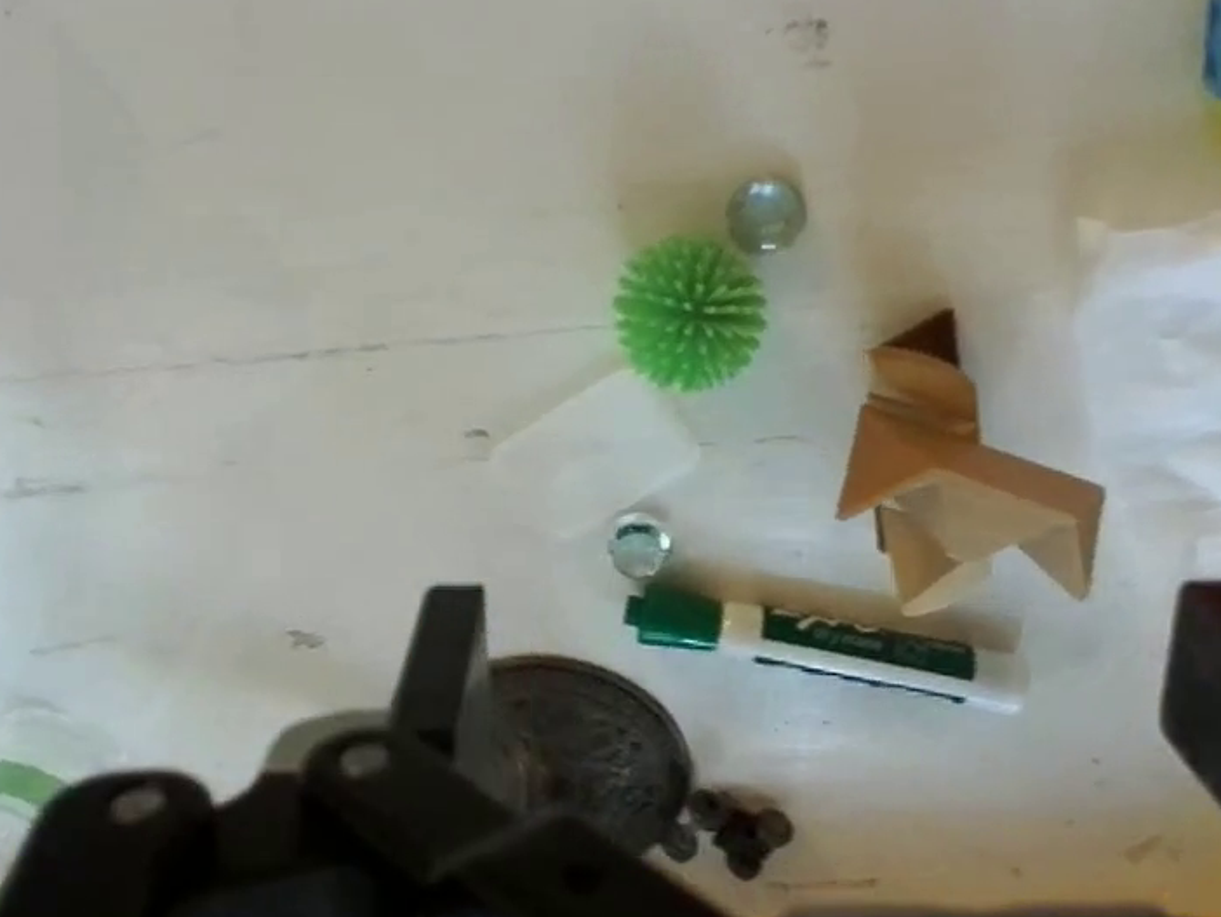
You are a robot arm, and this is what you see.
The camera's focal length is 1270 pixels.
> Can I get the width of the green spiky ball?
1.4 in
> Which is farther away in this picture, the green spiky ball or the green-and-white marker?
the green-and-white marker
